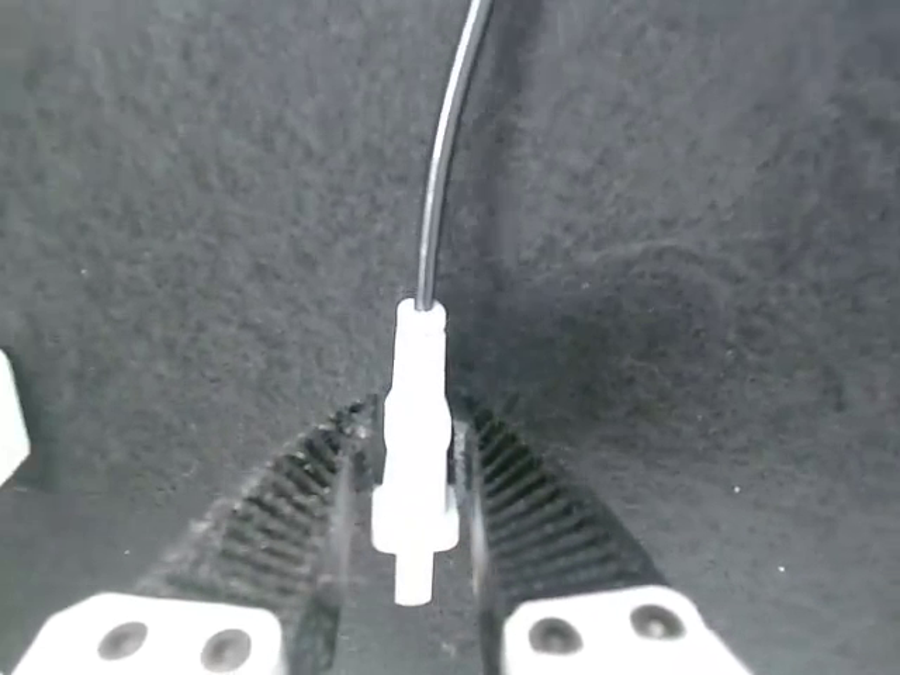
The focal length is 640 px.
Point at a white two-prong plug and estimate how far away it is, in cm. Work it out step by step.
Pixel: (414, 502)
Edge pixels: (414, 305), (414, 605)
Size in the image = 605 - 305 = 300 px
True size ≈ 5.7 cm
Depth = focal length * true size / size in the image = 640 * 5.7 / 300 = 12.2 cm
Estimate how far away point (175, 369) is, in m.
0.126
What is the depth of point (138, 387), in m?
0.128
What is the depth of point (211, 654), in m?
0.073
